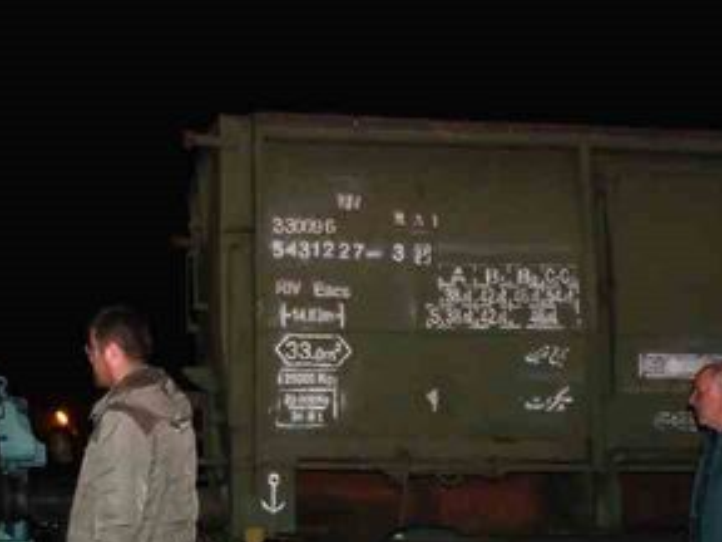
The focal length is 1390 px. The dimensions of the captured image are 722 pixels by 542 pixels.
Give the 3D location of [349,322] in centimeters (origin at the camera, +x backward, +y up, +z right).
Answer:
(-870, -32, -7)

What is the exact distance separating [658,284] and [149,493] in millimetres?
5049

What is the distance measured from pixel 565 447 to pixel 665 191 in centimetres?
182

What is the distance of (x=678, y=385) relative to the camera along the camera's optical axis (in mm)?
9100

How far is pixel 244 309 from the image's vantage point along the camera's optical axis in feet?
28.1

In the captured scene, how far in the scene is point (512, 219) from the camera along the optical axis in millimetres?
9051

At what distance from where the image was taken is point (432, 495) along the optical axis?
8.85 meters

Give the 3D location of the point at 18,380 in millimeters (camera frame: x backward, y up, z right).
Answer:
(-30556, -2415, -7688)

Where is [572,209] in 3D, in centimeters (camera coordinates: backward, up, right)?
(-917, 37, 132)

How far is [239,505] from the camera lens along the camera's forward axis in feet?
27.1

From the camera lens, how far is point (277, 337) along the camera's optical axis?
8563mm

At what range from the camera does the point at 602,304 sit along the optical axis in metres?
9.11

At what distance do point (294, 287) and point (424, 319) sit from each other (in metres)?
0.85

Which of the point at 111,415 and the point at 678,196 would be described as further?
the point at 678,196

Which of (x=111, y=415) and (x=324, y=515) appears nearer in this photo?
(x=111, y=415)

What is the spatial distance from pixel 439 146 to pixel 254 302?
157 cm

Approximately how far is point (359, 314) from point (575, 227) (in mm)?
1511

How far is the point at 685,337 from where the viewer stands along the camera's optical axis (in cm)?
918

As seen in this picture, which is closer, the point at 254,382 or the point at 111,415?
the point at 111,415

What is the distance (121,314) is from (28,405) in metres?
3.73

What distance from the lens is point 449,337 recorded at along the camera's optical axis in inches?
348
